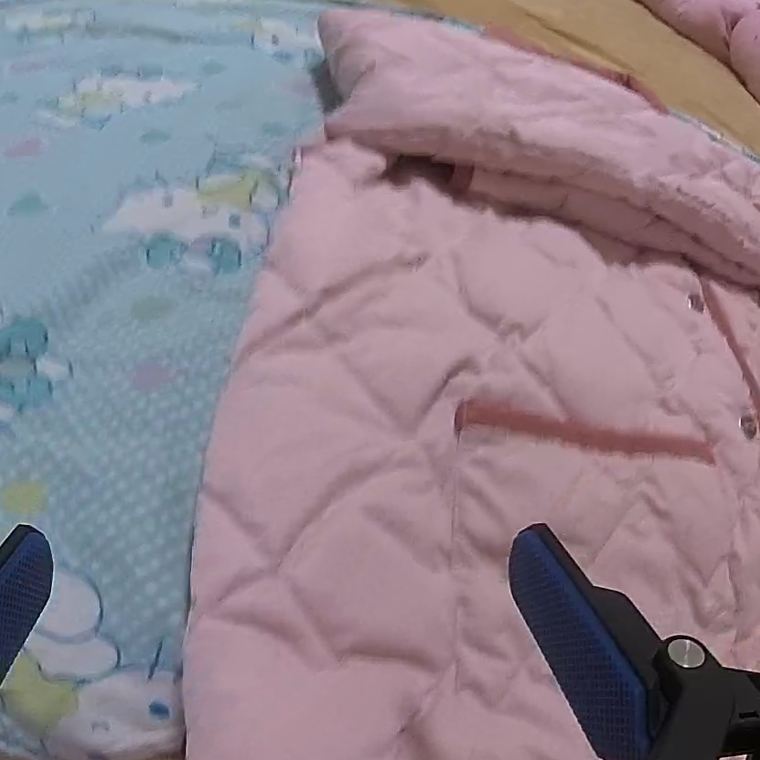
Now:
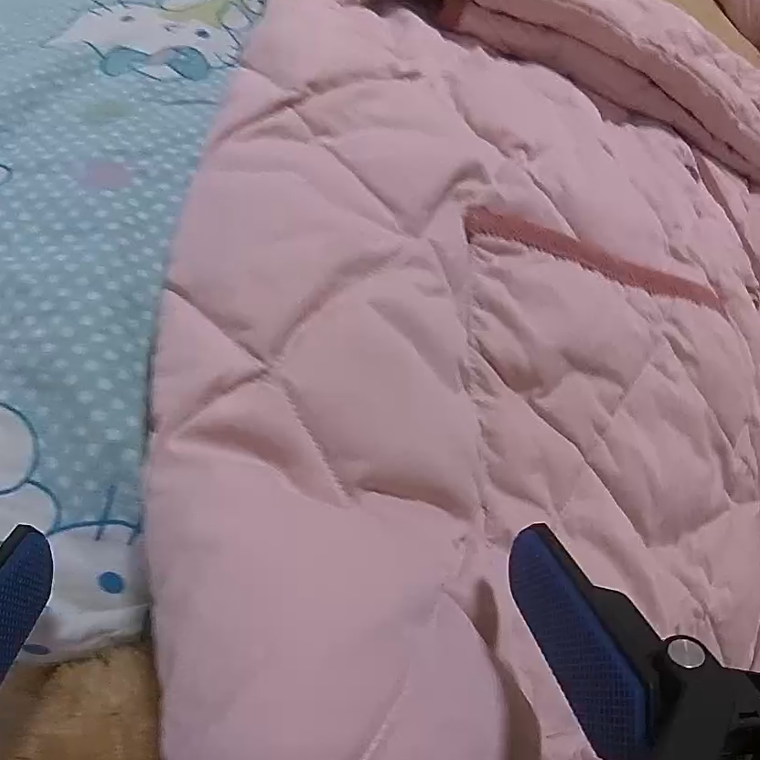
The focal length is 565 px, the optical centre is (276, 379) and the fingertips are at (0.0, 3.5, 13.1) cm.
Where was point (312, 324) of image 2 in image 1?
[313, 529]
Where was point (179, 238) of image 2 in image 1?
[212, 447]
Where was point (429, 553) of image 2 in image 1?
[396, 706]
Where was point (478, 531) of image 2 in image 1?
[448, 681]
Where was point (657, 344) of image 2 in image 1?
[630, 506]
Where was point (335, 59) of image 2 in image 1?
[347, 259]
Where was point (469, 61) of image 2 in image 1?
[476, 232]
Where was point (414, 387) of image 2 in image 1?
[395, 574]
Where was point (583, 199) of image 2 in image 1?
[572, 372]
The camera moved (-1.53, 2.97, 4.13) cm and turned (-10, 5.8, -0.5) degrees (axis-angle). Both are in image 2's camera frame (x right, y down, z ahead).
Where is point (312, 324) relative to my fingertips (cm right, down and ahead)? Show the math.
In image 1: (313, 529)
Lens distortion: small
Corrected for the turn = (313, 529) rotated by (10, -5.8, 0.5) degrees = (255, 427)
Parallax in y = 427 - 324 = 103 px
Pixels from centre = 427 - 379 = 48 px
Depth = (focal length × move down - pixels from centre × move ahead) / parallax = (565 × 2.97 - 48 × 4.13) / 103 = (1678.05 - 198.24) / 103 = 1479.81 / 103 = 14.4 cm
Right of the camera = (x - centre x) × depth / focal length = (312 - 276) × 14.4 / 565 = 0.9 cm
Down from the camera = (y - centre y) × depth / focal length = (324 - 379) × 14.4 / 565 = -1.4 cm
Offset = (right, down, depth) - fingertips = (0.9, -1.4, 14.4) - (0.0, 3.5, 13.1) = (0.9, -4.9, 1.3) cm
Between the fingers? no
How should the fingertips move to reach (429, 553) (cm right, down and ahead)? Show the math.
In image 1: (396, 706)
Lens distortion: too large to triangulate
Depth ≈ 12.0 cm
Right of the camera ≈ 3.5 cm
Down from the camera ≈ 3.9 cm
Offset = (right, down, depth) - fingertips = (3.5, 3.9, 12.0) - (0.0, 3.5, 13.1) = (3.5, 0.4, -1.1) cm
Between the fingers? maybe
